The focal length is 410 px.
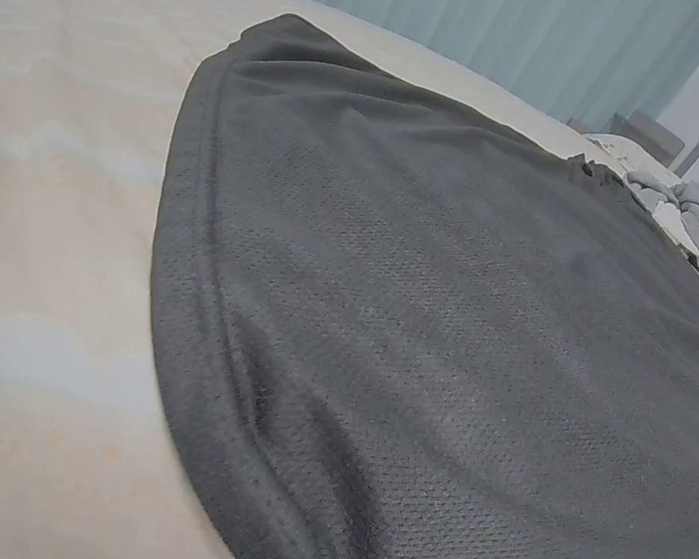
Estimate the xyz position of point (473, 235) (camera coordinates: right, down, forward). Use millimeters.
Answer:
(58, -22, 198)

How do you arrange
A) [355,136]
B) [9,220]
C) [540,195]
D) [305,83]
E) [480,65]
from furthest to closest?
[480,65], [540,195], [305,83], [355,136], [9,220]

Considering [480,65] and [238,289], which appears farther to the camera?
[480,65]

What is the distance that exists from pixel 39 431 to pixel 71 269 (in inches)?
1.54

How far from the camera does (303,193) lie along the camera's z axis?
0.536 feet

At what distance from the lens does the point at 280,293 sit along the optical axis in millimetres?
119

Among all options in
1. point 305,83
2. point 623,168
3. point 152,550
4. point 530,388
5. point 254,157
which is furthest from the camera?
point 623,168

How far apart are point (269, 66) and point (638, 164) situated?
146.6 cm

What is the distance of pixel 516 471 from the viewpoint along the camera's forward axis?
0.12m

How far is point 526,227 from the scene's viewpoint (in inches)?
9.17

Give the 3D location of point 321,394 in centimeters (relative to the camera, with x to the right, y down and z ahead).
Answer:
(-0.7, 2.9, 10.3)

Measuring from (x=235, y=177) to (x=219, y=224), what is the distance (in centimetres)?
3.2

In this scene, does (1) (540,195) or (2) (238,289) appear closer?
(2) (238,289)

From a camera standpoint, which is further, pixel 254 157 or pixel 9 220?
pixel 254 157

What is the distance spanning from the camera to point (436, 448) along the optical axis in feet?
0.36

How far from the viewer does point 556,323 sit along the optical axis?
17.9 centimetres

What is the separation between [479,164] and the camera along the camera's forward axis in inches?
10.82

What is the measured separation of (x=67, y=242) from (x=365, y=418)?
0.290ft

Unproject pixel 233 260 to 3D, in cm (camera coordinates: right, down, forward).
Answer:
(-3.3, -0.6, 11.7)

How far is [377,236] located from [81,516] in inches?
5.33

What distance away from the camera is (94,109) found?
0.489 ft

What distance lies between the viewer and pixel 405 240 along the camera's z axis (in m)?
0.17

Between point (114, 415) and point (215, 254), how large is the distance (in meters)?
0.06
